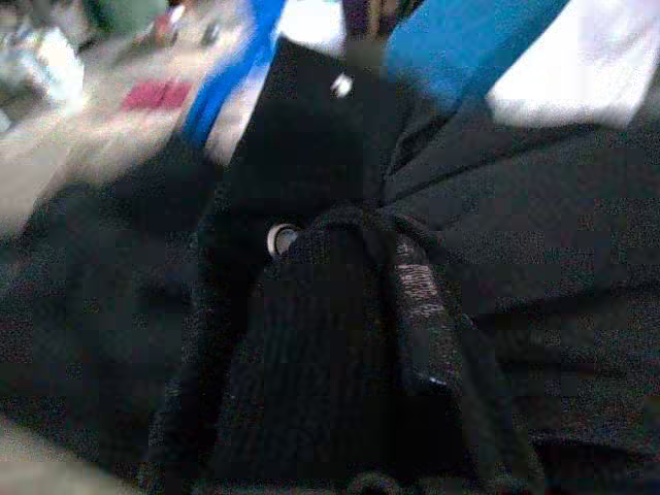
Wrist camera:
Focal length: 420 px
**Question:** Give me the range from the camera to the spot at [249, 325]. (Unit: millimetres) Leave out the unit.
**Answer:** 63

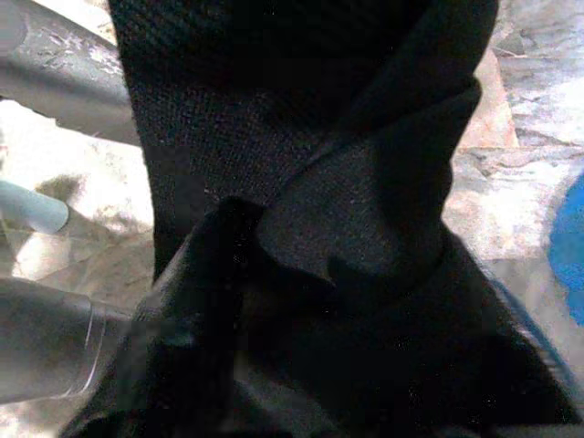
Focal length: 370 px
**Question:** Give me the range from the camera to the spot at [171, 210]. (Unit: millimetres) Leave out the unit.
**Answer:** 104

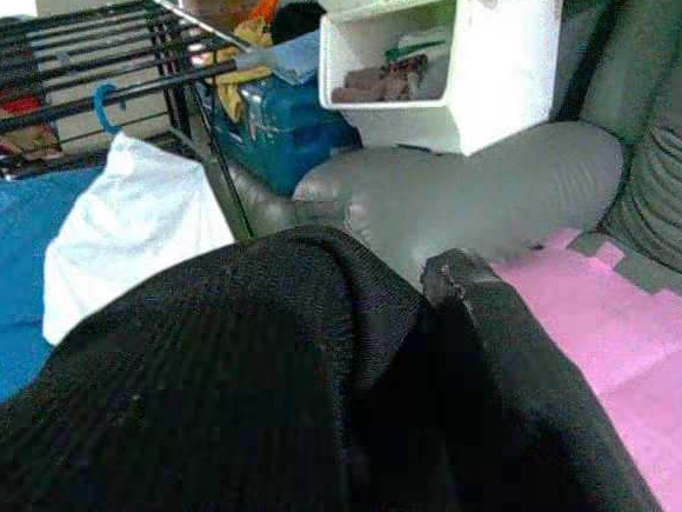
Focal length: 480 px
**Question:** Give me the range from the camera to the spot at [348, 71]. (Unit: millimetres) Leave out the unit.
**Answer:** 1082

